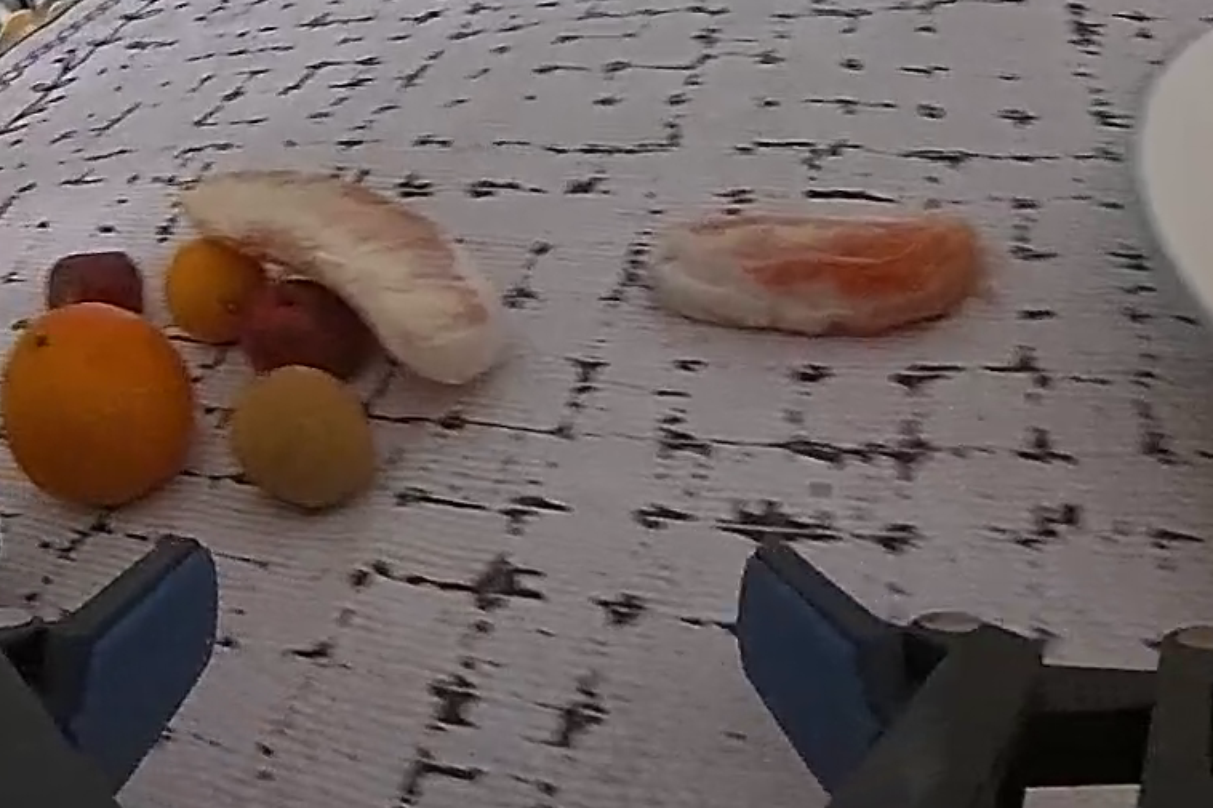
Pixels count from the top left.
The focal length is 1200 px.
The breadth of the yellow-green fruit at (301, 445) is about 2.6 cm.
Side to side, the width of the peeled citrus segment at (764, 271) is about 2.2 cm.
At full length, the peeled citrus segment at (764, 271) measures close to 6.7 cm.
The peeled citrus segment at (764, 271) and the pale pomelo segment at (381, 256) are 7.6 cm apart.
